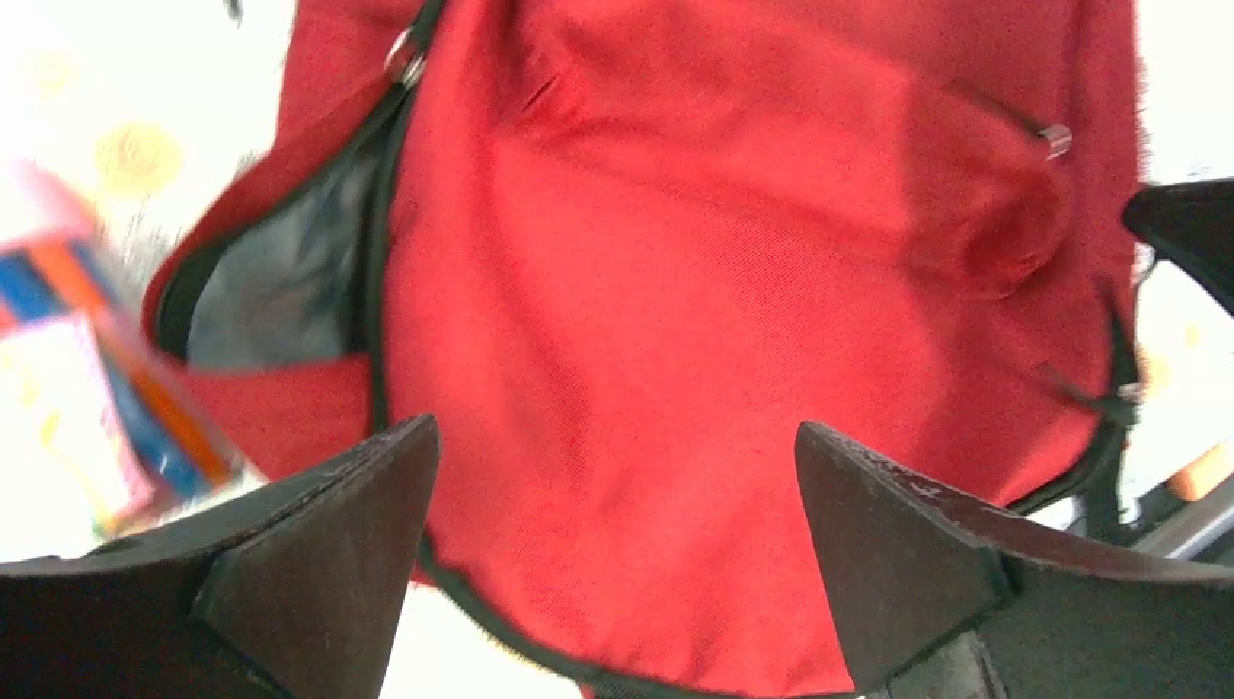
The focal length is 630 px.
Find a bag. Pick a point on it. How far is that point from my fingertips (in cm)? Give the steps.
Where the fingertips would meet: at (611, 435), depth ≈ 14.9 cm
Bag: at (726, 219), depth ≈ 23.0 cm
Ahead = object depth - fingertip depth = 23.0 - 14.9 = 8.1 cm
Right of the fingertips ≈ 4.1 cm
Down from the fingertips ≈ -6.9 cm
Straight-line distance = √(ahead² + right² + down²) = √(8.1² + 4.1² + (-6.9)²) = 11.4 cm
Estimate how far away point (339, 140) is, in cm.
20.4
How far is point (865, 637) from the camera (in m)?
0.107
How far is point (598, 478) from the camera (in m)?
0.217
